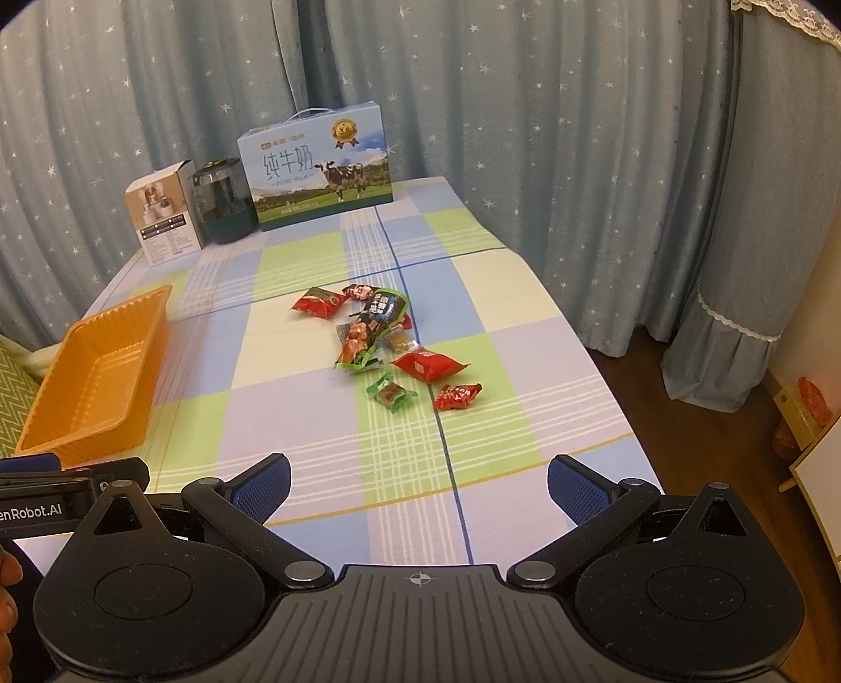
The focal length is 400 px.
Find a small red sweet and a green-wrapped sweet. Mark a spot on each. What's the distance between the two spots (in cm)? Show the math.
Small red sweet: at (458, 395), depth ≈ 35.5 cm
Green-wrapped sweet: at (392, 393), depth ≈ 37.0 cm
Gap in the image plane ≈ 6.0 cm
Depth gap = 37.0 − 35.5 = 1.5 cm
Distance = √(gap in the image plane² + depth gap²) = √(6.0² + 1.5²) = 6.2 cm
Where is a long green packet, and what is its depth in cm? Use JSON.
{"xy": [371, 331], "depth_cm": 40.0}
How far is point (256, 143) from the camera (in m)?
0.61
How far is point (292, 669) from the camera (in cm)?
3.6
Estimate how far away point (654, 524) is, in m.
0.07
